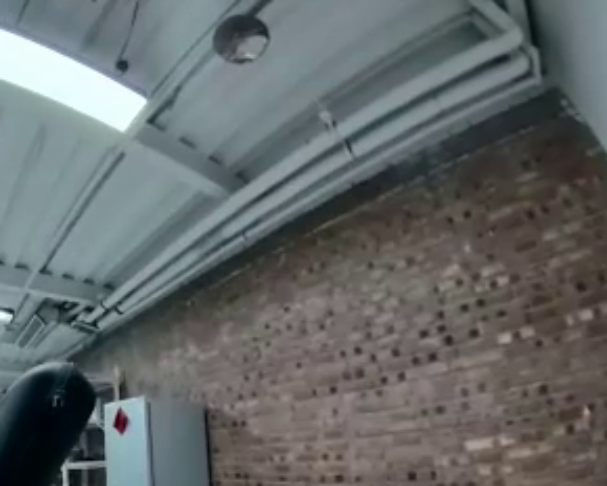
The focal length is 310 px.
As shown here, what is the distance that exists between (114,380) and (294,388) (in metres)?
1.986

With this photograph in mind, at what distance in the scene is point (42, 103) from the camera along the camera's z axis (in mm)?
1077

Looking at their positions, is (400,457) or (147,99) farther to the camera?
(400,457)

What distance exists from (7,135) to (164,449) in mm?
2044

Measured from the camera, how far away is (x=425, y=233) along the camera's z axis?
5.579ft

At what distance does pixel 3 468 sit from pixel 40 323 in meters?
3.564

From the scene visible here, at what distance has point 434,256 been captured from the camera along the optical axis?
1638mm

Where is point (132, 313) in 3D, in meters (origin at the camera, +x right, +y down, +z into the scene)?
(-1.614, 0.619, 2.702)

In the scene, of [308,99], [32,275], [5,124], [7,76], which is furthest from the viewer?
[32,275]

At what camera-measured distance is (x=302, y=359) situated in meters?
1.752

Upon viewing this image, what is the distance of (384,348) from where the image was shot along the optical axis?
5.162 ft

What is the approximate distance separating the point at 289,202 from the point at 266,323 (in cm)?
74.5

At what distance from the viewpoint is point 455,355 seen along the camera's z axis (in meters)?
1.417

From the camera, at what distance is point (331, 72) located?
69.38 inches

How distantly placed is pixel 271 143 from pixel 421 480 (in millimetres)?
1977

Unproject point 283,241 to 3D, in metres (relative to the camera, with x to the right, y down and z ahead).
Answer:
(-0.125, -0.009, 2.127)

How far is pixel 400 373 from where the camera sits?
1.487 meters

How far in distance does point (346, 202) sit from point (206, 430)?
5.665 feet

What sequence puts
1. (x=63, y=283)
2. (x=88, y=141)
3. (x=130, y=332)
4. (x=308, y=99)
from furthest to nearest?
1. (x=130, y=332)
2. (x=63, y=283)
3. (x=308, y=99)
4. (x=88, y=141)

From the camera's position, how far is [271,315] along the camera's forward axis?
6.443ft

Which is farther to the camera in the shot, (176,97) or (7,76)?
(176,97)

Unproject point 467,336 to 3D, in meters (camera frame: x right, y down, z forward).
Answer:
(0.752, 0.364, 1.426)

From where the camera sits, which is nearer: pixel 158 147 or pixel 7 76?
pixel 7 76
